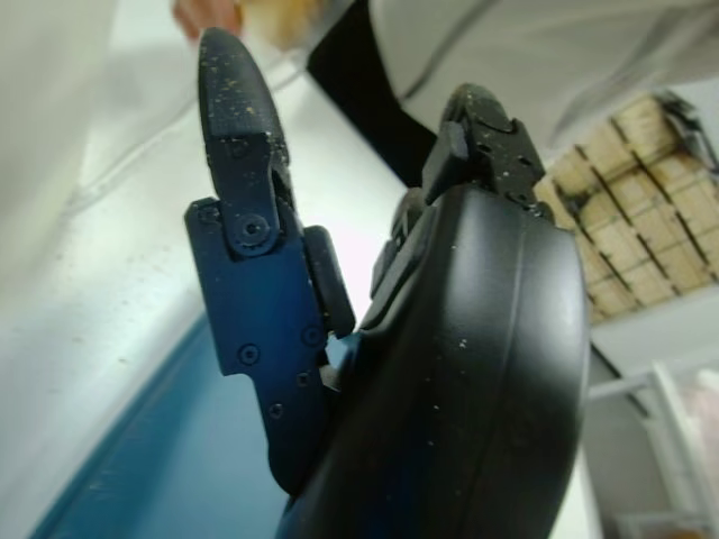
> Distance from camera to the spot at (x=87, y=199): does it exceed 400 millimeters? True or false?
false
> Could you estimate how far the spot at (x=618, y=147) is from the camera?
roughly 2456 millimeters
> Need depth of the spot at (x=34, y=387) from the camera.
roughly 145 millimeters
> Checking: how far is the spot at (x=71, y=467) from my camera right now?
roughly 140 millimeters
> Does the spot at (x=109, y=425) appear deeper in the image than the spot at (x=170, y=343)? True or false?
false
> Say the depth of the spot at (x=273, y=282).
roughly 71 millimeters
